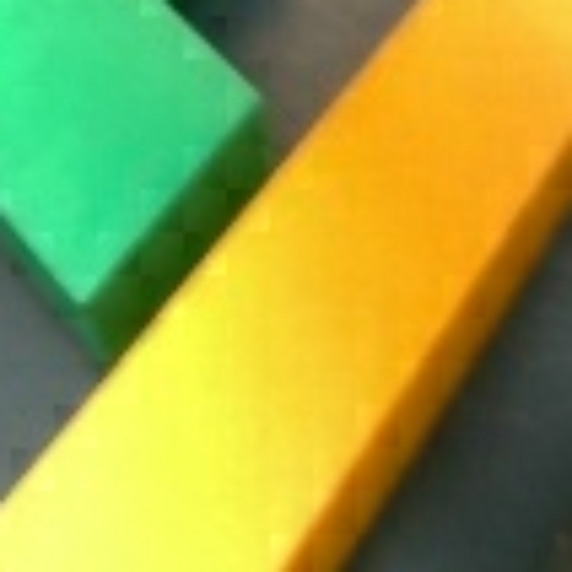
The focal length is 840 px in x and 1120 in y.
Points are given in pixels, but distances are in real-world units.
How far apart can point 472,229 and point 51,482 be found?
74 millimetres

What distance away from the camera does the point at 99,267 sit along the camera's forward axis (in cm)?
15.8

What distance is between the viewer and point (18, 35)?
0.178 m

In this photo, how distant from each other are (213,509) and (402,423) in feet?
0.108

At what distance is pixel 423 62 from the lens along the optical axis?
15.9 centimetres

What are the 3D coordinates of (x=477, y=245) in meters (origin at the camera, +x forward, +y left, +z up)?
(0.145, -0.033, 0.005)

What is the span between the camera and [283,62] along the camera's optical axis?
0.682ft

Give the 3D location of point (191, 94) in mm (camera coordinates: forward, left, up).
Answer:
(169, 18, 29)

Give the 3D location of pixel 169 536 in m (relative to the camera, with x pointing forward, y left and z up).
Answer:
(0.134, 0.016, -0.027)

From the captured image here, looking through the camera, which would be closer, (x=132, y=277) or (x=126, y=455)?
(x=126, y=455)

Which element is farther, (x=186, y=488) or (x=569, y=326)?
(x=569, y=326)

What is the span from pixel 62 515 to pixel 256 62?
101mm

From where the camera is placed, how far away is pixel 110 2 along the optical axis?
179 mm

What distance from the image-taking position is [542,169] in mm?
149

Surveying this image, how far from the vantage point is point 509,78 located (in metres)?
0.156

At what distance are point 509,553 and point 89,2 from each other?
11.9 cm

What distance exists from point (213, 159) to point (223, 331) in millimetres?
32

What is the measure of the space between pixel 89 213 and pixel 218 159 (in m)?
0.025

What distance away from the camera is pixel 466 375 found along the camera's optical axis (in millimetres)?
176

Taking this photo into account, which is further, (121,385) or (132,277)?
(132,277)

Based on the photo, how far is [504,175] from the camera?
0.149 meters
